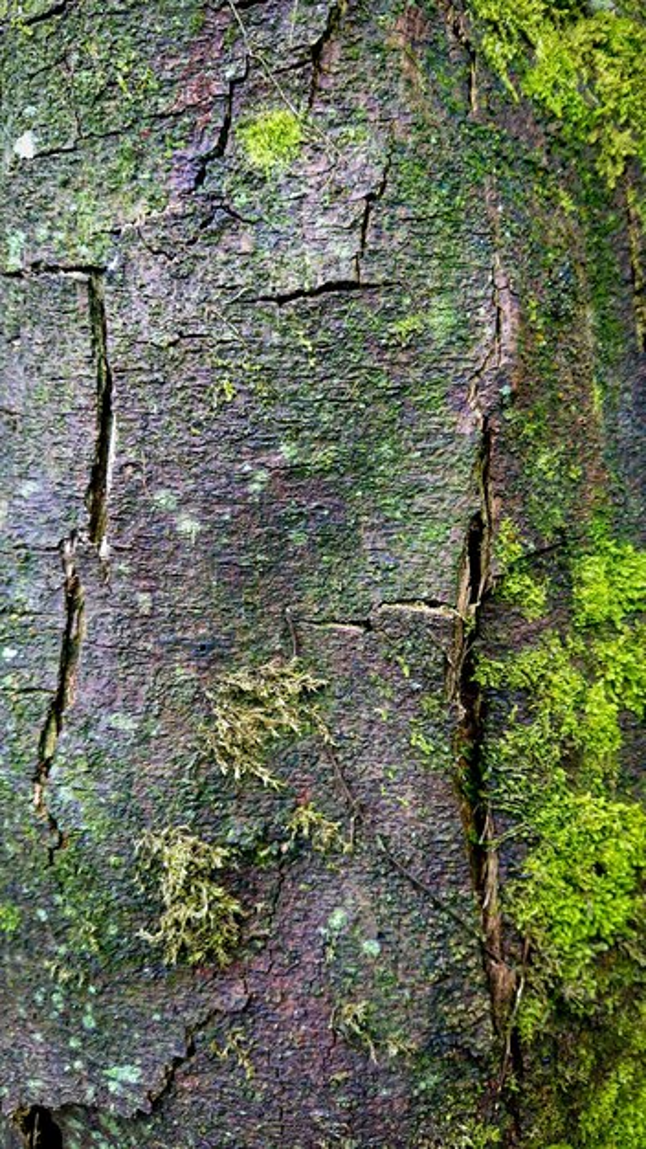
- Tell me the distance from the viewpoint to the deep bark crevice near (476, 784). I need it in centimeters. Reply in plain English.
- Measured from the camera, the deep bark crevice near (476, 784) is 44.3 centimeters away.
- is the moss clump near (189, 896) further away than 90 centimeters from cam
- No.
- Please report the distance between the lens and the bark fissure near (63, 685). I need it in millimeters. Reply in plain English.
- The range from the camera to the bark fissure near (63, 685) is 454 millimeters.
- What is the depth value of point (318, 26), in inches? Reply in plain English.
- The range from the camera to point (318, 26) is 17.1 inches.
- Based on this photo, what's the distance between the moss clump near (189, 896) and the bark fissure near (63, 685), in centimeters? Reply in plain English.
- The moss clump near (189, 896) and the bark fissure near (63, 685) sit about 8.9 centimeters from each other.
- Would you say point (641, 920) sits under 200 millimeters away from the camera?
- No.
